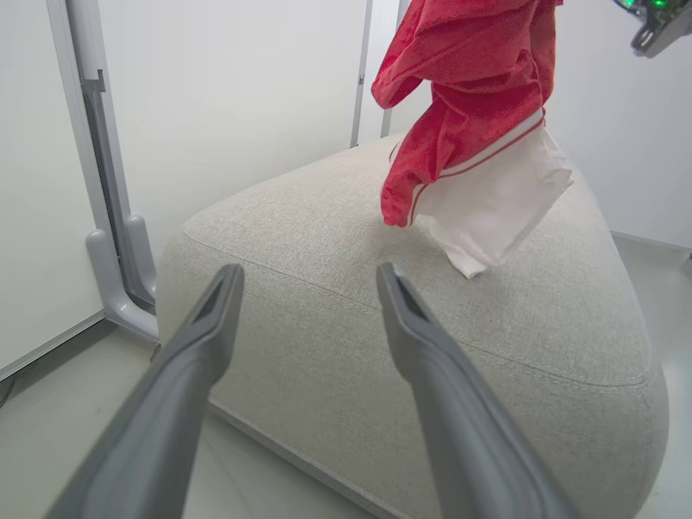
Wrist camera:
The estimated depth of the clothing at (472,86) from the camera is 0.254 metres.
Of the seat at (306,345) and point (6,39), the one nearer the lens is the seat at (306,345).
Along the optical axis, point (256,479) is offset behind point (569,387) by 0.228 metres.
